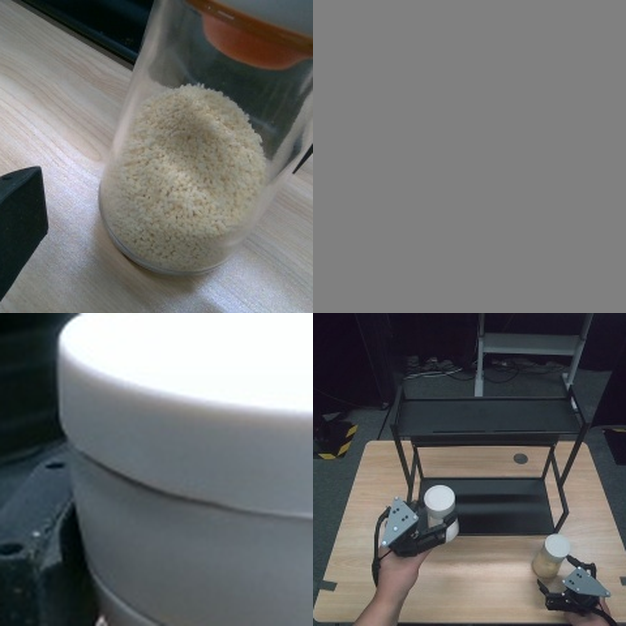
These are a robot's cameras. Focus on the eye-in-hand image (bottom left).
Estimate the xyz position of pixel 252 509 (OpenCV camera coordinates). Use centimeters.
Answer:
(0.9, 0.3, 5.4)

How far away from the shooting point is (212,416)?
2.04 inches

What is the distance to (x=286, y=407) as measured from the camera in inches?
1.96

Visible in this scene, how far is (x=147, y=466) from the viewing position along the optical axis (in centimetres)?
5.7

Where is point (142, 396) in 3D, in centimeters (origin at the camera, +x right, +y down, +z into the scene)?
(-0.1, -0.7, 5.5)

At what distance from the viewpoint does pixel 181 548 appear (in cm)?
5.9

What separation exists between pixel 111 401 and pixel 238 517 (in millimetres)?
16

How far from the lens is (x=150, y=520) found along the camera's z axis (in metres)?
0.06

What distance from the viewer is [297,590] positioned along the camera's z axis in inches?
2.20

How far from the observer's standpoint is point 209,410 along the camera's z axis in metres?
0.05

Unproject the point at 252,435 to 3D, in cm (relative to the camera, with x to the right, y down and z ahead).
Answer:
(0.8, -0.3, 5.1)

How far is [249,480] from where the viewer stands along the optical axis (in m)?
0.05

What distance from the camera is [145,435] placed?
0.06m
